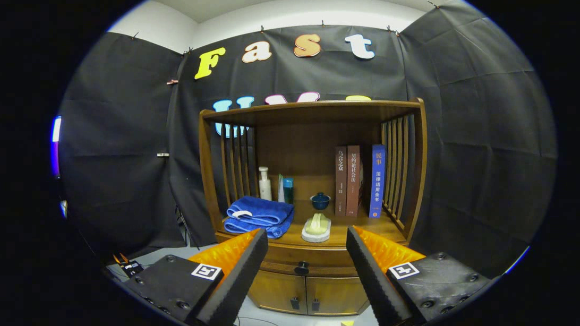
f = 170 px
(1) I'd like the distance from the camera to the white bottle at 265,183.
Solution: About 63.4 centimetres from the camera.
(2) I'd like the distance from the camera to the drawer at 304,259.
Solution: About 38.5 centimetres from the camera.
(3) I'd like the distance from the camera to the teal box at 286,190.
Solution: About 61.4 centimetres from the camera.
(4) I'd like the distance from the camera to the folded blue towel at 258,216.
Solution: About 46.8 centimetres from the camera.
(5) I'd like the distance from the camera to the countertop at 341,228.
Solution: About 46.3 centimetres from the camera.
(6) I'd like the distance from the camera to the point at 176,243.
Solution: About 119.9 centimetres from the camera.
